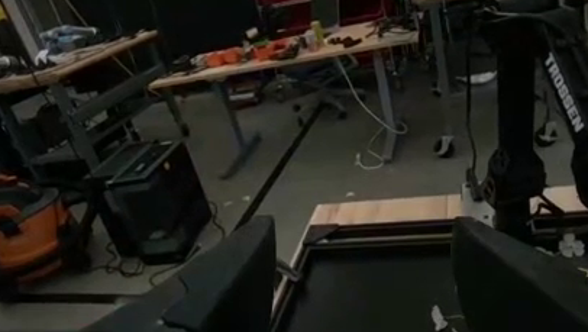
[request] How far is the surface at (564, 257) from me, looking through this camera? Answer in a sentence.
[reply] The surface at (564, 257) appears at a camera distance of 71.1 centimetres.
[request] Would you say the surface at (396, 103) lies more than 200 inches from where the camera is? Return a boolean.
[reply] false
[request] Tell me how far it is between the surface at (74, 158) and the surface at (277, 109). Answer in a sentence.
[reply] The distance of the surface at (74, 158) from the surface at (277, 109) is about 186.0 centimetres.
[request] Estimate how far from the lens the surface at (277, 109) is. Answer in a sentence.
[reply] The range from the camera to the surface at (277, 109) is 461.7 centimetres.
